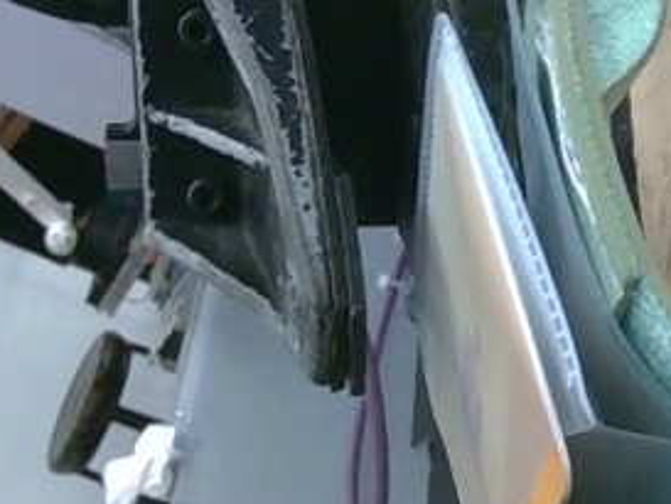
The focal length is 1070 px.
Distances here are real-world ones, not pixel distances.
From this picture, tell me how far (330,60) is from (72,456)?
2377mm

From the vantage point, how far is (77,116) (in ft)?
3.621

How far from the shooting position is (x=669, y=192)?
0.406m

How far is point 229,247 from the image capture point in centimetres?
19.1

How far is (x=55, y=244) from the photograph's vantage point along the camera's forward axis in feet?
6.164

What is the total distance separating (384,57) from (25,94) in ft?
3.109

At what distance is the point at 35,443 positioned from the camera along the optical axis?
2982 mm

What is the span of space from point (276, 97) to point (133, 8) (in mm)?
59

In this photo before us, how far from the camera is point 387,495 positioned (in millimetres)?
509

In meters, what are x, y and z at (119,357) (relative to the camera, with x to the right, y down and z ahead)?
(-0.471, 0.243, 2.503)

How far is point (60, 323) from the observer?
10.445 feet

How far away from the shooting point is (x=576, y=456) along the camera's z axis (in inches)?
4.63

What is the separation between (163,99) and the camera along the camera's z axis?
0.643ft

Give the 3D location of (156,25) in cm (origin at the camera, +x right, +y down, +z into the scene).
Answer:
(-3.0, -3.9, 19.8)

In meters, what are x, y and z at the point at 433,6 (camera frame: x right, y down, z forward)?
(0.018, -0.042, 0.188)
